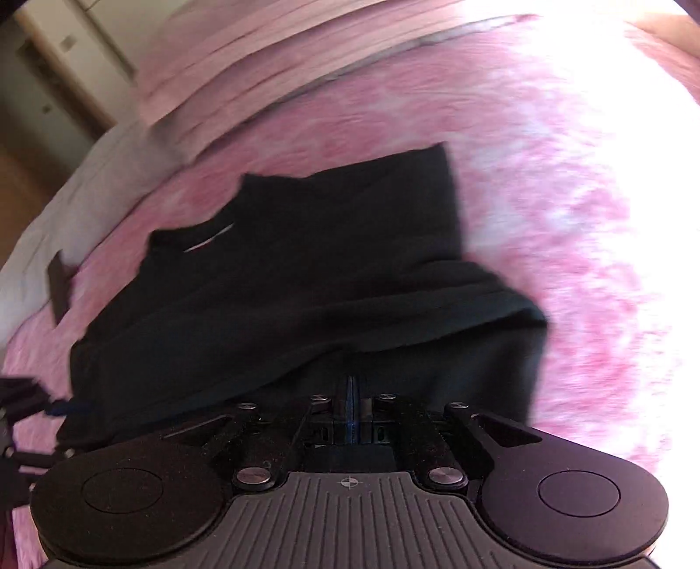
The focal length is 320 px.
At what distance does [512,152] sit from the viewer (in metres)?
0.28

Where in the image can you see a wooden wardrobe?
(53, 66)

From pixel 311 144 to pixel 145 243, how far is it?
0.977ft

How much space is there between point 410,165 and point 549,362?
232mm

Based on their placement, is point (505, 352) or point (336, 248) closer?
point (505, 352)

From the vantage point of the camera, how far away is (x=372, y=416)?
101mm

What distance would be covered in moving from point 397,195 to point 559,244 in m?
0.15

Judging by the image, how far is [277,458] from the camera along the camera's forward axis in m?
0.07

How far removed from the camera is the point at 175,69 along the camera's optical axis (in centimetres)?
38.7

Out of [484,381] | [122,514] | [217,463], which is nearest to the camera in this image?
[122,514]

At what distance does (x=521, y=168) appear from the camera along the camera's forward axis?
266mm

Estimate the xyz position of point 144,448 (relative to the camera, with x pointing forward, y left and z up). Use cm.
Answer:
(6.1, 4.8, -3.2)

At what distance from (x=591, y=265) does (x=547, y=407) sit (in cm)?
11.8

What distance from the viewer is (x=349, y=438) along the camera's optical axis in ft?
0.33

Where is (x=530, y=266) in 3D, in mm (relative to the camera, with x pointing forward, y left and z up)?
(224, -140, 33)

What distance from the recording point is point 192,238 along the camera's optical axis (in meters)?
0.37

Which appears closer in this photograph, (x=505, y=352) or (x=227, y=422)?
(x=227, y=422)

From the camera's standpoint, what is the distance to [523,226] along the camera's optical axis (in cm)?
24.1
